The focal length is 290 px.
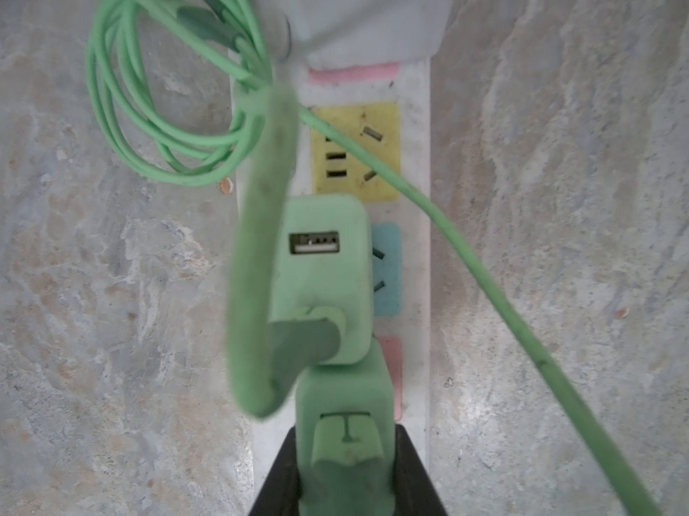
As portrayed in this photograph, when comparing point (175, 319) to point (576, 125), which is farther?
point (175, 319)

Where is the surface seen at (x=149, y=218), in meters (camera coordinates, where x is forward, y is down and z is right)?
(0.159, -0.020, -0.105)

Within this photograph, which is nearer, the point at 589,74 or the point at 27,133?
the point at 589,74

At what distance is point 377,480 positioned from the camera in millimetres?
60

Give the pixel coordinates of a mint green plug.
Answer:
[324, 276]

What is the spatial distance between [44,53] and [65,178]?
0.199 ft

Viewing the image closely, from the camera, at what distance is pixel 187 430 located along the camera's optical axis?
0.16m

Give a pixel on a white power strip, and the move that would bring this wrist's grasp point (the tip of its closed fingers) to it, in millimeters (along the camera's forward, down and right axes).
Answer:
(416, 147), offset (38, -101, 29)

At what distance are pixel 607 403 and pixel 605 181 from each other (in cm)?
10.0

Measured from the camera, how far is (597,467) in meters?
0.14

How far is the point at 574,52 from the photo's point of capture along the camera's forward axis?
133 mm

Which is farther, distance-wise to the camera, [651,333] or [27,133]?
[27,133]

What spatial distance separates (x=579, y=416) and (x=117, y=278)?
0.827 feet

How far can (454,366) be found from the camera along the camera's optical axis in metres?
0.14

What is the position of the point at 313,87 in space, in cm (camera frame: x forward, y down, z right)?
(12.9, -6.8, -1.3)

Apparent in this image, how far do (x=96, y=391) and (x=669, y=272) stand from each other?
30.6 cm

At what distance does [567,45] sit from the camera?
0.13 meters

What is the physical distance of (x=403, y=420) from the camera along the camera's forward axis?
5.48 inches

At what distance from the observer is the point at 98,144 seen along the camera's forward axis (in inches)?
6.34
